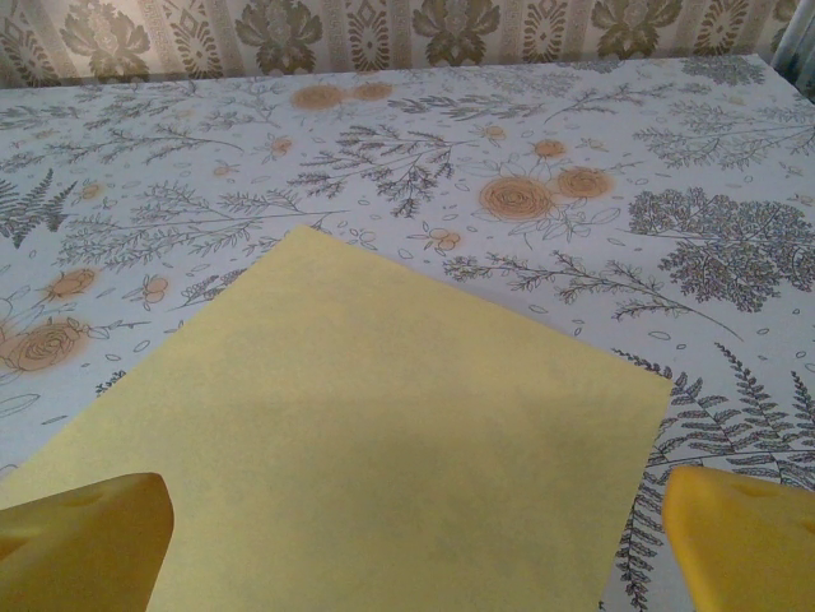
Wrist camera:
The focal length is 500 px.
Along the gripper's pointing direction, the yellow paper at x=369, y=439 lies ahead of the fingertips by 7.8 centimetres.
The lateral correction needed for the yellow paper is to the left.
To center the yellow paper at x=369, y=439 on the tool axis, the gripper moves 1.6 centimetres left and 5.2 centimetres down.
